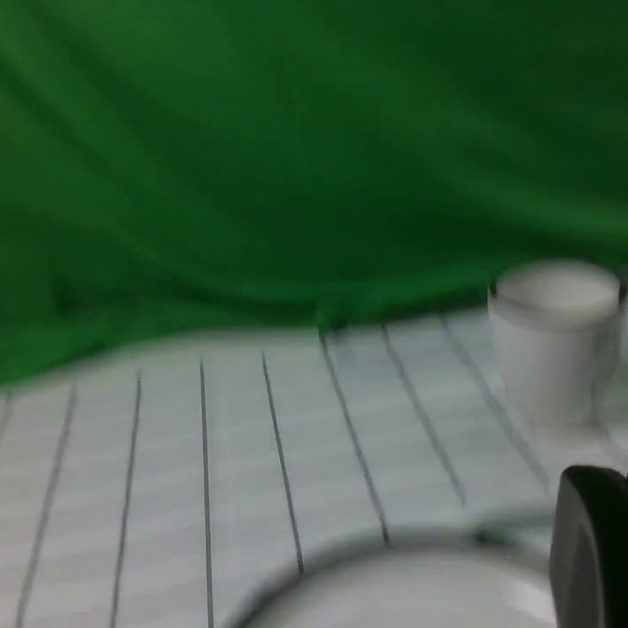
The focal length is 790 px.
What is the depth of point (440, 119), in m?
0.62
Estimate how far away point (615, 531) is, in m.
0.10
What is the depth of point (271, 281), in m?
0.66
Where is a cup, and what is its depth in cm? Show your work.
Location: (557, 299)
Endpoints: (558, 260), (558, 428)
Apparent size = 428 - 260 = 168 px
Physical size ~ 10.3 cm
Depth = focal length * physical size / apparent size = 790 * 10.3 / 168 = 48.4 cm
